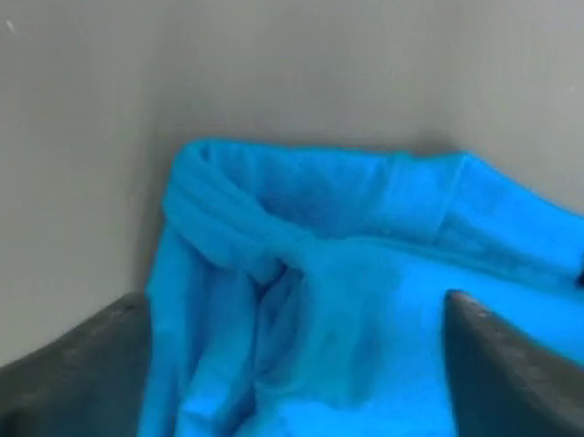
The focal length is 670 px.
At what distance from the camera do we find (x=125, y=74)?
0.175m

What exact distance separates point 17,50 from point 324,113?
85 millimetres

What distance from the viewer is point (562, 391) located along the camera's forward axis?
8.9cm

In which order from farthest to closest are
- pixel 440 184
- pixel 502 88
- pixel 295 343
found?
pixel 502 88 > pixel 440 184 > pixel 295 343

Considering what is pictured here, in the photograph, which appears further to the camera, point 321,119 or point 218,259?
point 321,119

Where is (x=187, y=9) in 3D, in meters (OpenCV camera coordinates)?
(-0.028, -0.056, 0.179)

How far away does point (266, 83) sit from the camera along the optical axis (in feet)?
0.622

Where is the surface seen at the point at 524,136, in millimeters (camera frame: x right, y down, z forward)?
(78, -28, 225)

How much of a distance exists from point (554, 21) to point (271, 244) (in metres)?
0.130

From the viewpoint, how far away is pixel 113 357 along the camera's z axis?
0.118 meters

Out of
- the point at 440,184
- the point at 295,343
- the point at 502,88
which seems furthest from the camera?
the point at 502,88

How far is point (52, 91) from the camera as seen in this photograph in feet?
0.556

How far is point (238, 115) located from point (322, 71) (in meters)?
0.029

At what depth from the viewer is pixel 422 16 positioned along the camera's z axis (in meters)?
0.204

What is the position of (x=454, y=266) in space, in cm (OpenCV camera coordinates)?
(4.7, 1.4, 19.5)

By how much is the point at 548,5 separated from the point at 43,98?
162 mm

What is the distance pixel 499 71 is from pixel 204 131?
10.0cm

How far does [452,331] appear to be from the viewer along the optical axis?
13.6 centimetres

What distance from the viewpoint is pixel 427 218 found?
0.196m

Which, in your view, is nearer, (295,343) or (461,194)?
(295,343)

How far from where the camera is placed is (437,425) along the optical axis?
0.203 m

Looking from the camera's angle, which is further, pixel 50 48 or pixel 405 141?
pixel 405 141

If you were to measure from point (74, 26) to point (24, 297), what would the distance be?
71mm
